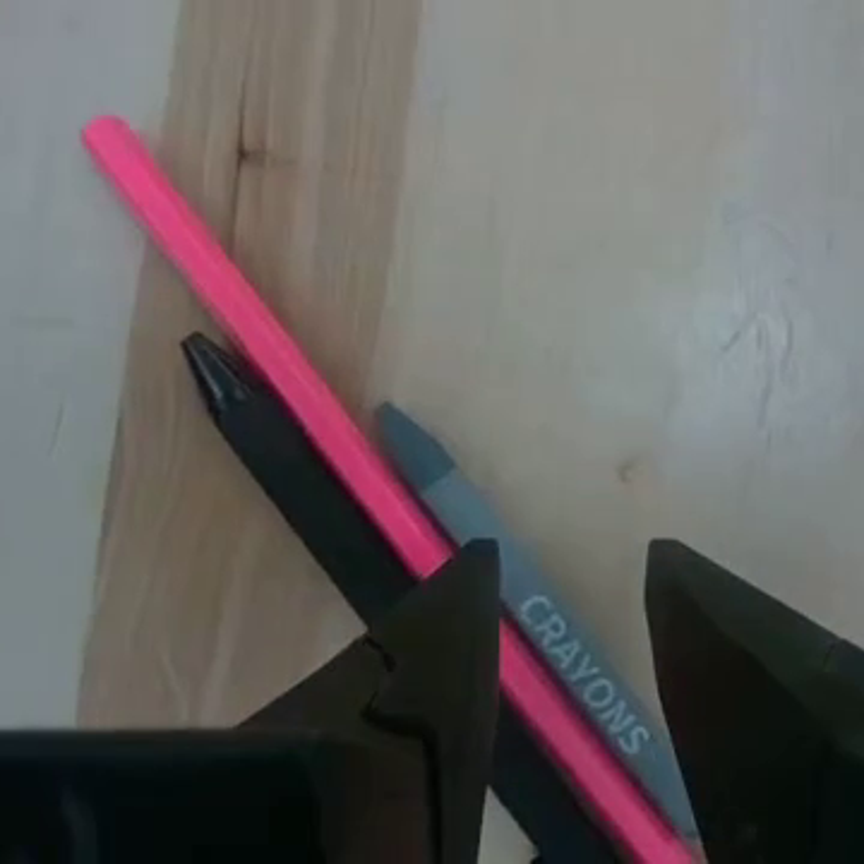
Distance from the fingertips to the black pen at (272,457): 0.051 m.
